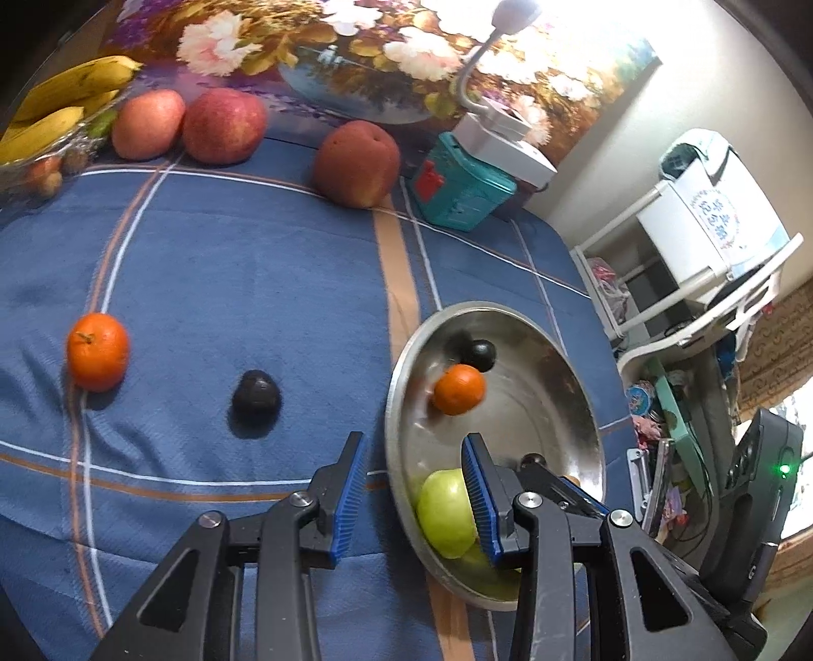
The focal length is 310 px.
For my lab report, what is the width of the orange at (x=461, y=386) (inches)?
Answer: 1.4
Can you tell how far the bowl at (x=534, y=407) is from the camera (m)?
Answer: 0.278
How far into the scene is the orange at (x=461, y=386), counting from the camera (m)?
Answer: 0.192
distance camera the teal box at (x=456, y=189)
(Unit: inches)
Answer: 10.7
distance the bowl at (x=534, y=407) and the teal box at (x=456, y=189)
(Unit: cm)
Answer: 22.5
